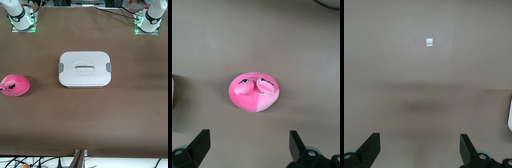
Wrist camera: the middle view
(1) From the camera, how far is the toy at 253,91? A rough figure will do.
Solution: Close to 41 centimetres.
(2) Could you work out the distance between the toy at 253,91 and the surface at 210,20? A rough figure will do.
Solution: About 36 centimetres, straight-line.
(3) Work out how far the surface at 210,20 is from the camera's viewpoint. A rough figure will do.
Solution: About 55 centimetres.
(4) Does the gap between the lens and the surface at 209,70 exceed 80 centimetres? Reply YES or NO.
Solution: NO.
